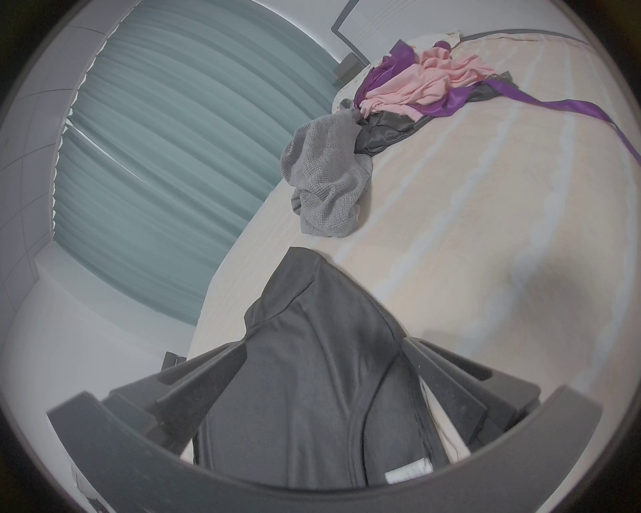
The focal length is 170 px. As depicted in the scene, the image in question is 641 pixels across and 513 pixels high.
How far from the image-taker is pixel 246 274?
19.46 inches

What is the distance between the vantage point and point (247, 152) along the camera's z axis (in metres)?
1.148

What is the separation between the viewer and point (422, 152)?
189mm

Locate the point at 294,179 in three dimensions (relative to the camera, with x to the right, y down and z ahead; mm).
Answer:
(-38, -116, 243)

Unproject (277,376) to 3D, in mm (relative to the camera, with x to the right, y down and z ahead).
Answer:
(-51, 143, 178)

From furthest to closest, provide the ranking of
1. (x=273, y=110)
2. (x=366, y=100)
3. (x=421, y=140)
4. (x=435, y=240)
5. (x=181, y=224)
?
1. (x=181, y=224)
2. (x=273, y=110)
3. (x=366, y=100)
4. (x=421, y=140)
5. (x=435, y=240)

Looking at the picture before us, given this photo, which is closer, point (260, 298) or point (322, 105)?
point (260, 298)

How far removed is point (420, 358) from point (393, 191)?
0.614 feet

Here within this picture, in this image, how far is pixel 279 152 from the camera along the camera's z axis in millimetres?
1206

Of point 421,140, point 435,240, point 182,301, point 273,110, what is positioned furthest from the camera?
point 182,301

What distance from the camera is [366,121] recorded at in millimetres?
277

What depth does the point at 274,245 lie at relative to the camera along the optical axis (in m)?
0.427

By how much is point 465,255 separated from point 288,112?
1.480 meters

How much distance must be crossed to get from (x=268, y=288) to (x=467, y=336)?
0.244 meters

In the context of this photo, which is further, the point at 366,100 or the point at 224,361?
the point at 366,100

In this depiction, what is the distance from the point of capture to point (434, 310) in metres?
0.105

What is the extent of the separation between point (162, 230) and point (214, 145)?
0.932 metres

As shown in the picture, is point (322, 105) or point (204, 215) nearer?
point (322, 105)

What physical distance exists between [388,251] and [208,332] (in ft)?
2.270

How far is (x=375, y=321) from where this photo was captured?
4.98 inches

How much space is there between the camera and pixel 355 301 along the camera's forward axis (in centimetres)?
14.9

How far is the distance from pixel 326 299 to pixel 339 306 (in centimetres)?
1.9

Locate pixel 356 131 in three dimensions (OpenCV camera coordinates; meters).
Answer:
(0.065, -0.223, 0.262)
